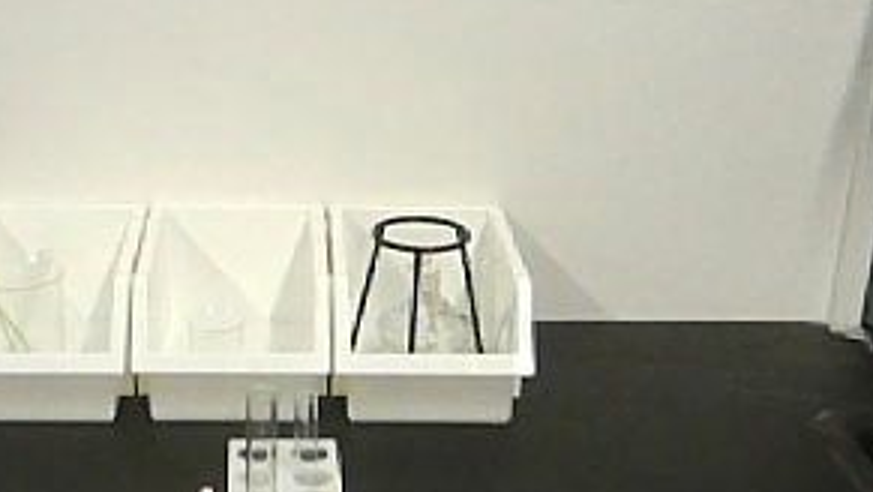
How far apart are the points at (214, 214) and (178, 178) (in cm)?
4.5
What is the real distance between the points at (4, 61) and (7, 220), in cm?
13.6
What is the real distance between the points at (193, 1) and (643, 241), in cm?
44.6
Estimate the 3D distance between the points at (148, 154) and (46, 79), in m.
0.106
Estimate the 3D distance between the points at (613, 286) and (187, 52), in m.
0.429
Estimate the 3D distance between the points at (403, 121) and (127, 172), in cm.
24.2
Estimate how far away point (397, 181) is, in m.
1.284
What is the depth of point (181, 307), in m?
1.326
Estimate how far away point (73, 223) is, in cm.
129.8
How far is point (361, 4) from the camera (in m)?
1.222
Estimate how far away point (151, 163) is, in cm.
128.1
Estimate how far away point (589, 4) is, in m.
1.225
